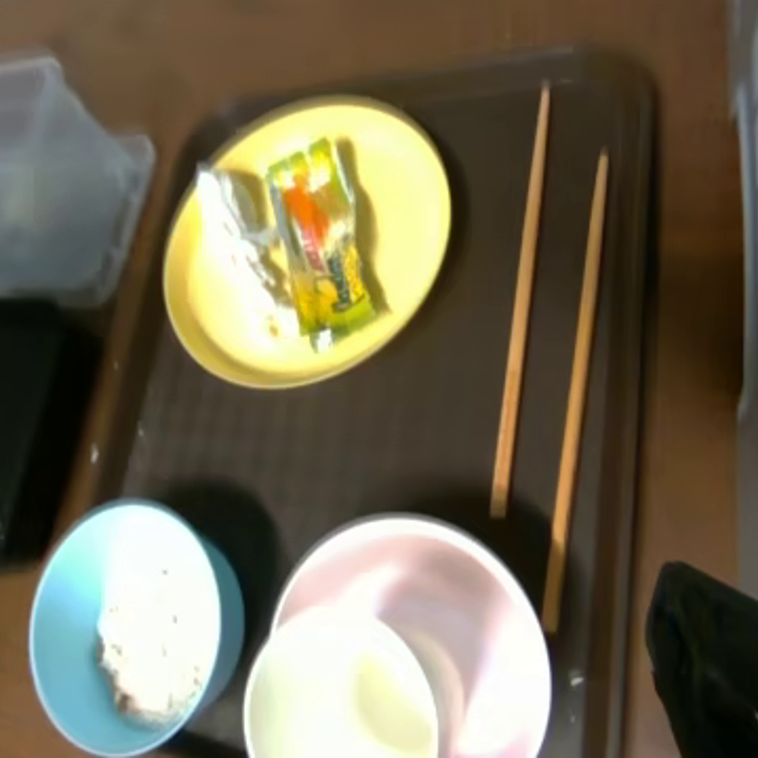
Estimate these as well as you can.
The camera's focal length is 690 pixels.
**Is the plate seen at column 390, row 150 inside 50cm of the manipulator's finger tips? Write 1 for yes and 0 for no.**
1

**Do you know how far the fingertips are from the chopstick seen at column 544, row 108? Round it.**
0.36m

